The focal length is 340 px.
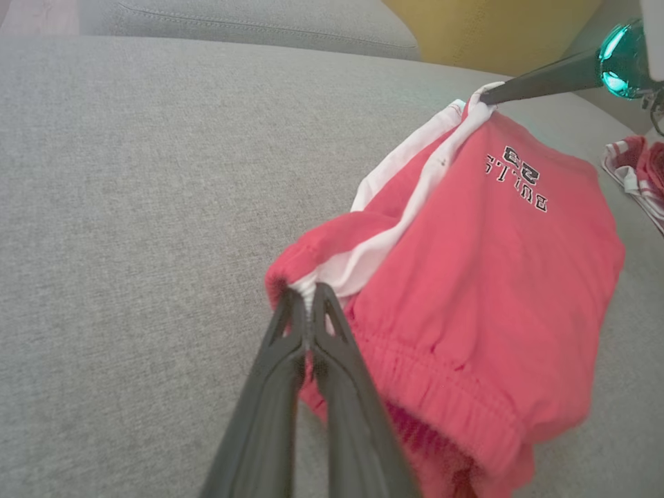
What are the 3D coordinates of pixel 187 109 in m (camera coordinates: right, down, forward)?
(-0.095, -0.092, 0.214)

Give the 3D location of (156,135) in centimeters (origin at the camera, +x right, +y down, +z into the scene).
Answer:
(-10.4, -6.7, 19.0)

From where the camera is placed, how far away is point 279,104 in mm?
248

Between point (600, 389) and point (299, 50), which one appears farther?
point (299, 50)

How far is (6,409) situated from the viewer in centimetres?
10.0

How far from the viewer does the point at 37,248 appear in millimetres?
131

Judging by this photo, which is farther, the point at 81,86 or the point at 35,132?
the point at 81,86

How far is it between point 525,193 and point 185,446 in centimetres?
23.8

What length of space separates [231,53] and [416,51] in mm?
473

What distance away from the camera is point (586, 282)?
0.671 feet

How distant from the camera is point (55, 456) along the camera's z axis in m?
0.10

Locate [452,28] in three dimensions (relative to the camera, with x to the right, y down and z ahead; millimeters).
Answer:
(221, -404, 620)

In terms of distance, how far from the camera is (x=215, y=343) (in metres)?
0.13

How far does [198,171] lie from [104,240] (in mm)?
62

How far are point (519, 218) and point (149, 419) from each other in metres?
0.21

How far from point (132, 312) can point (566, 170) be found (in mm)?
310

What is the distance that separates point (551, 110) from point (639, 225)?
0.695ft

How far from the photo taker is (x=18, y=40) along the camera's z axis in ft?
0.70

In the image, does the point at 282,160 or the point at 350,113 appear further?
the point at 350,113

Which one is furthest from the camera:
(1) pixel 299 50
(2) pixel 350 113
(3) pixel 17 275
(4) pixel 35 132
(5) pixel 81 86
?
(1) pixel 299 50

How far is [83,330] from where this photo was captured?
120 mm

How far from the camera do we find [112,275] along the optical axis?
0.14m

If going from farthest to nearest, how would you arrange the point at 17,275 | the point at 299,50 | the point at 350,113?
the point at 299,50 > the point at 350,113 > the point at 17,275
